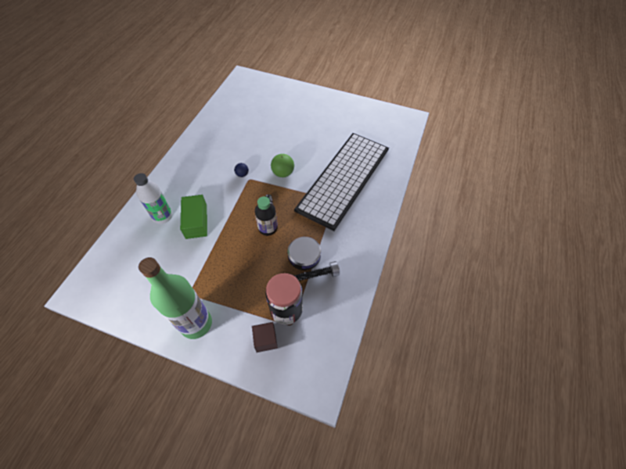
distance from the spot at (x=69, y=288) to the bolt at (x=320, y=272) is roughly 62.0 centimetres
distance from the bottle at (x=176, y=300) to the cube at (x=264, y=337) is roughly 21.5 centimetres
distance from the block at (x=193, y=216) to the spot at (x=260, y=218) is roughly 18.5 centimetres
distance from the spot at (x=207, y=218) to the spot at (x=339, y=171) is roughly 40.7 centimetres
